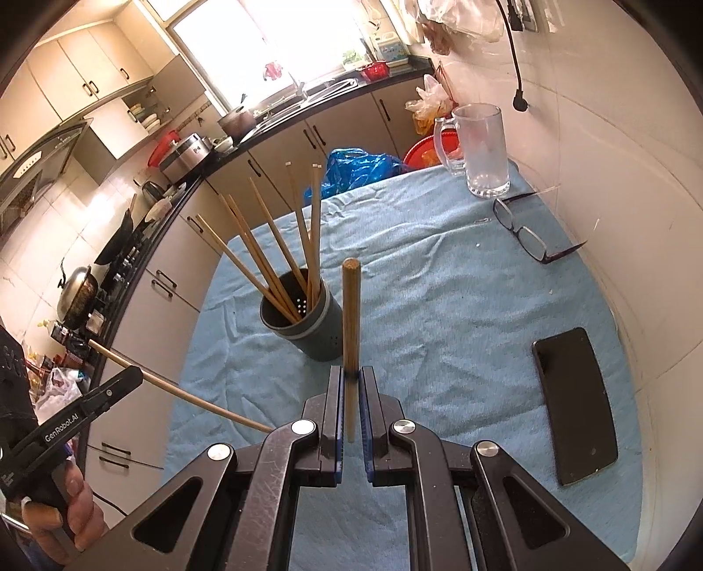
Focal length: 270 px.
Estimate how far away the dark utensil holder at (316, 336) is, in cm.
29.9
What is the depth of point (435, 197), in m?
0.439
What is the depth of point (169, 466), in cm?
34.2
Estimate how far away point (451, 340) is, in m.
0.295
